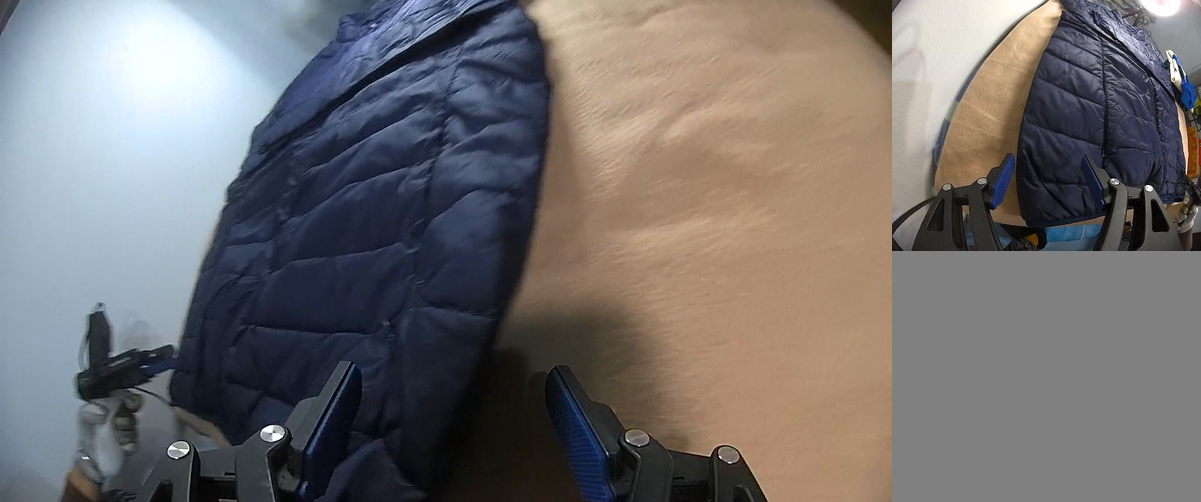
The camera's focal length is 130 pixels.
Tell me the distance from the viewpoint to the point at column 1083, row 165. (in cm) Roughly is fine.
10
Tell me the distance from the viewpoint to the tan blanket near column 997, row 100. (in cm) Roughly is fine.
16
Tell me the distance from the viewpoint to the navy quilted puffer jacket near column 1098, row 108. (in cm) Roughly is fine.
19
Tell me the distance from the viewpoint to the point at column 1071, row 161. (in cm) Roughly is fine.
15
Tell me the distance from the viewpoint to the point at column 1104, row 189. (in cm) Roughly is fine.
7
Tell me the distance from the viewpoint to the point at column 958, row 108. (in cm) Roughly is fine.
14
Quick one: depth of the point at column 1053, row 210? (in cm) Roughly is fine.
13
